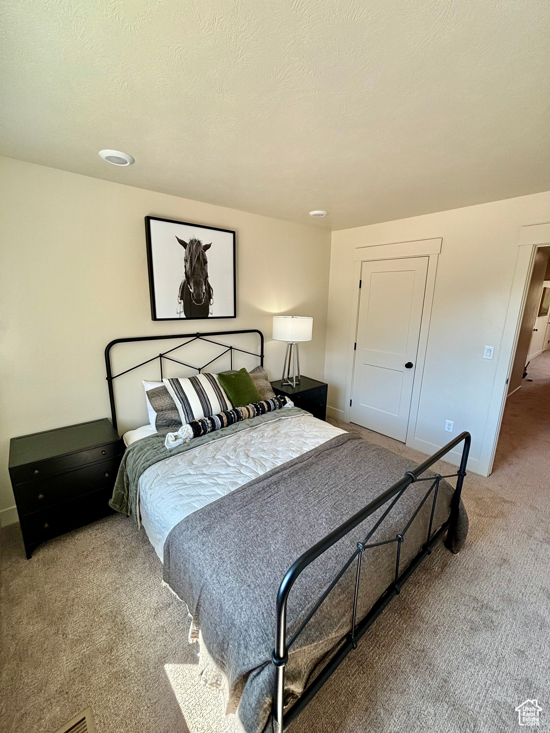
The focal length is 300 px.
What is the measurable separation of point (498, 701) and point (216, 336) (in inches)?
115

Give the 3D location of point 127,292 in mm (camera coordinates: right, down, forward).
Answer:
(-1213, -606, 2453)

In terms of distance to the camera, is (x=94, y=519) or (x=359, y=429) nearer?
(x=94, y=519)

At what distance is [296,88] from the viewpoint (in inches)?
48.1

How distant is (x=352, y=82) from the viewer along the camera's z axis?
1.18 m

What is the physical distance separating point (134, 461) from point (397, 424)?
2.87 m

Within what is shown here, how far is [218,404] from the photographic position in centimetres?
260

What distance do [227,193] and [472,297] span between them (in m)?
2.42

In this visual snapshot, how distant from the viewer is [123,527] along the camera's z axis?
221 centimetres

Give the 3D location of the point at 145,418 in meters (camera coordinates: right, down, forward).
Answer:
(-1.17, 0.47, 2.71)

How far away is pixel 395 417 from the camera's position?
11.8 ft

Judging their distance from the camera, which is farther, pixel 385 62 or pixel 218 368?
pixel 218 368

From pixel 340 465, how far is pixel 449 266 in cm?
230

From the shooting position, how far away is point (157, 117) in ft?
4.68

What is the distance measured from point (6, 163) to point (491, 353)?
3963 mm

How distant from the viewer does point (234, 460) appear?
200 cm

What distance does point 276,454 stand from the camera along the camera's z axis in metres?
2.09

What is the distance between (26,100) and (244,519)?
2.15m

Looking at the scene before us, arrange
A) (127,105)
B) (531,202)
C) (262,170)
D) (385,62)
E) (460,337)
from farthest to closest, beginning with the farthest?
(460,337) → (531,202) → (262,170) → (127,105) → (385,62)

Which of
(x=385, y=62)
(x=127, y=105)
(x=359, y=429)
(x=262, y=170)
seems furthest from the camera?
(x=359, y=429)

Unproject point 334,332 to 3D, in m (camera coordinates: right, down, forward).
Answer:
(0.81, -0.47, 4.09)

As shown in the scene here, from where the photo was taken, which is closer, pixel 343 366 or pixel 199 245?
pixel 199 245

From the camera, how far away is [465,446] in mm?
1855
